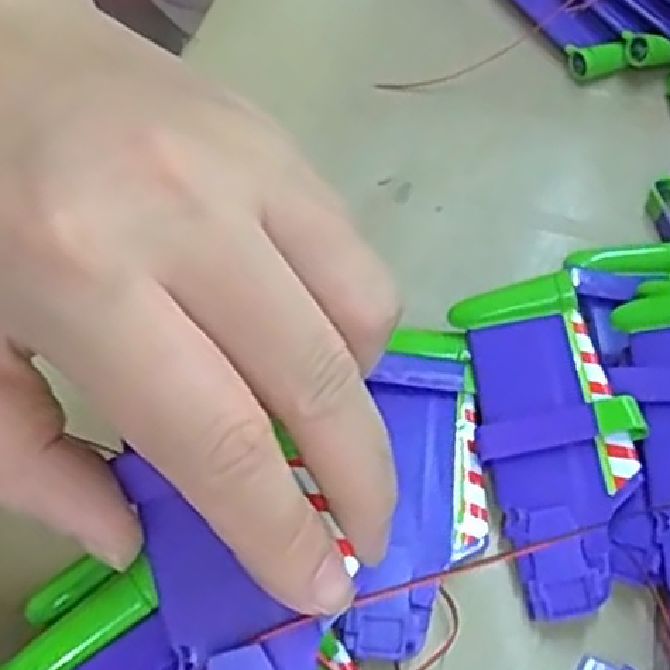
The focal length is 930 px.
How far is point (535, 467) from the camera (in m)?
0.249
